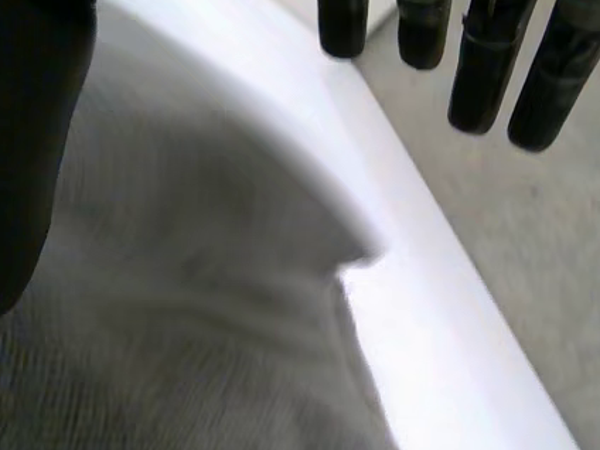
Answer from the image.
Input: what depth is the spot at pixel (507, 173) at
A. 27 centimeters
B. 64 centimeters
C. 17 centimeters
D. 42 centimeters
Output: B. 64 centimeters
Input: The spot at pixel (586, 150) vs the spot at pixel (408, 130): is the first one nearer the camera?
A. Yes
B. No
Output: A. Yes
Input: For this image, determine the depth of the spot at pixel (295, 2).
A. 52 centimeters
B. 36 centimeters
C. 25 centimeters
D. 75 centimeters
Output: D. 75 centimeters
